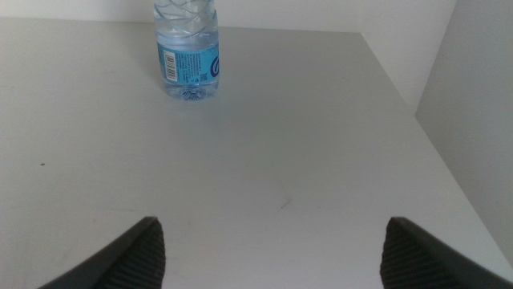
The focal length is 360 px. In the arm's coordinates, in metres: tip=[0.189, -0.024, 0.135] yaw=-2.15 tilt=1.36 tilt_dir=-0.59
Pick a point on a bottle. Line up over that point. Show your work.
Bottle: at (186, 17)
Going straight down, the gripper lands: below the picture
Error right in the picture ≈ -0.077 m
Error up in the picture ≈ 0.293 m
Picture right, in the arm's axes = (cos(yaw), sin(yaw)) = (cos(-2.15), sin(-2.15)) = (-0.547, -0.837)
Picture up, in the arm's axes = (-sin(yaw), cos(yaw)) = (0.837, -0.547)
Move = error right × picture right + error up × picture up = -0.077 × (-0.547, -0.837) + 0.293 × (0.837, -0.547) = (0.287, -0.096) m
Goal = tip + move = (0.189, -0.024) + (0.287, -0.096) = (0.476, -0.120) m
Distance to move = √(0.287² + (-0.096)²) = 0.303 m
Lined up before moving (within 0.02 m)? 0.303 ≥ 0.02, so no
